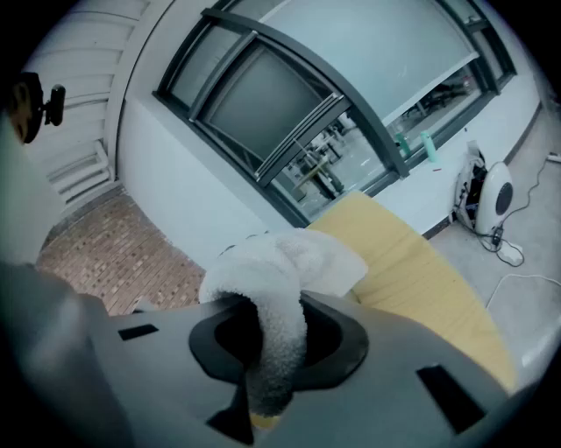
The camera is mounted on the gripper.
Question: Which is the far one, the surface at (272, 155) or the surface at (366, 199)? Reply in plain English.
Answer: Looking at the surface at (272, 155) and the surface at (366, 199), the one further back is the surface at (272, 155).

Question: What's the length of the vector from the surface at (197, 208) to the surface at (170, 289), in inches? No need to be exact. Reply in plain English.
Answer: Going straight from the surface at (197, 208) to the surface at (170, 289) covers 37 inches.

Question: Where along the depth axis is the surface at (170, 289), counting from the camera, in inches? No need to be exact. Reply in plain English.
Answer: The camera's distance to the surface at (170, 289) comes out to 41 inches.

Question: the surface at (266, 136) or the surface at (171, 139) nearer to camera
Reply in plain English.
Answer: Weighing the surface at (266, 136) against the surface at (171, 139) for camera distance, the nearer is the surface at (171, 139).

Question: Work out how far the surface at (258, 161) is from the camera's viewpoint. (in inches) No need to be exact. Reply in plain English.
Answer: The surface at (258, 161) is at a depth of 46 inches.

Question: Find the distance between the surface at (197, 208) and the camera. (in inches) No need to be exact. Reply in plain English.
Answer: The estimated depth of the surface at (197, 208) from the camera is 37 inches.

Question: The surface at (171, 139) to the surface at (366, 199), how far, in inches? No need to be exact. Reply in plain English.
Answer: As the crow flies, the surface at (171, 139) to the surface at (366, 199) is 47 inches.

